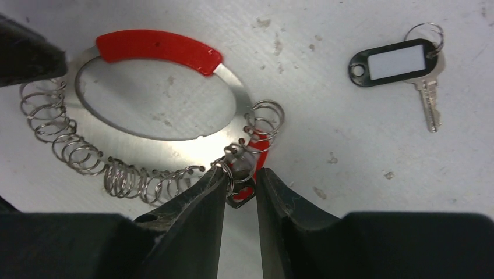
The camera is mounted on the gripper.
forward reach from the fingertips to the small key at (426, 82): 39 mm
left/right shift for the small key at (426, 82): Right 111 mm
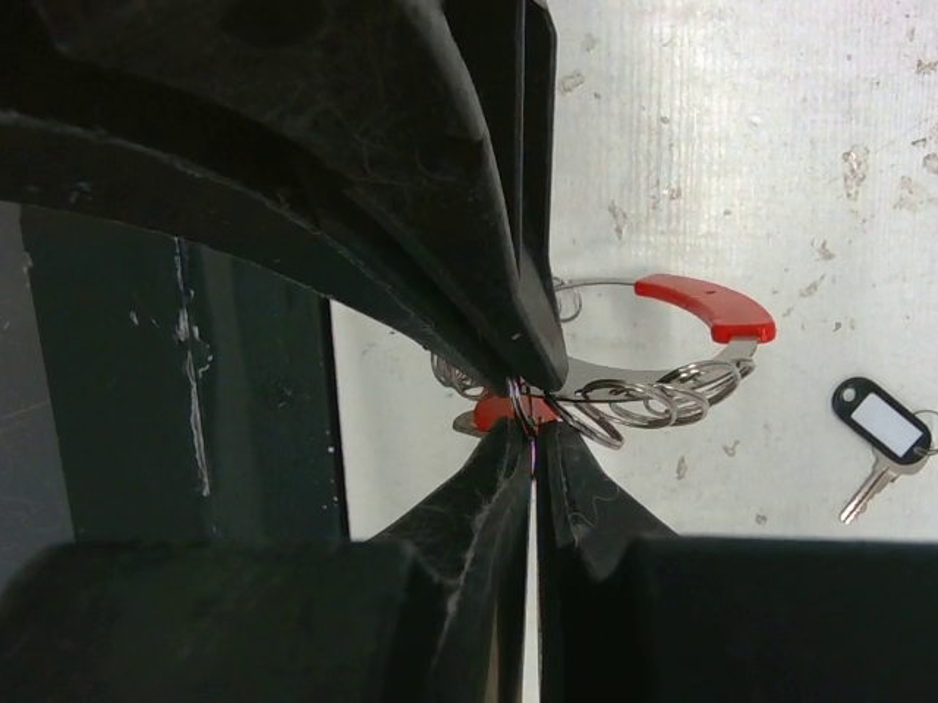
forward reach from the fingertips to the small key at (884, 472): 60 mm
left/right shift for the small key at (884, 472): Right 157 mm
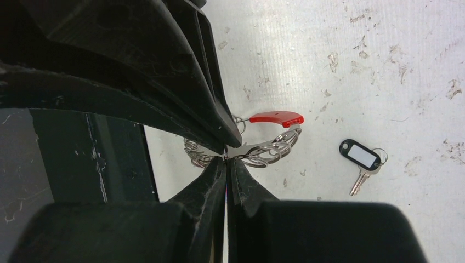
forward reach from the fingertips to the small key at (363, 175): 54 mm
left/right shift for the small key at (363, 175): Right 157 mm
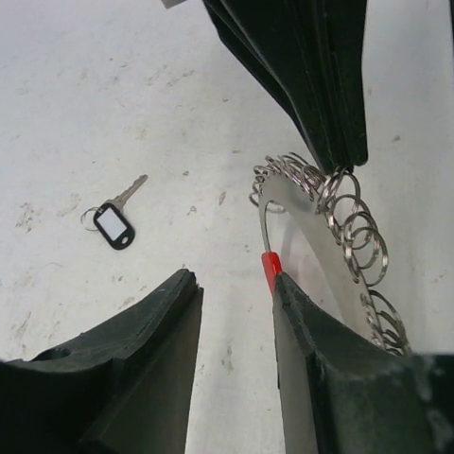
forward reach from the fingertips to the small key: 120 mm
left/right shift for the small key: Left 98 mm
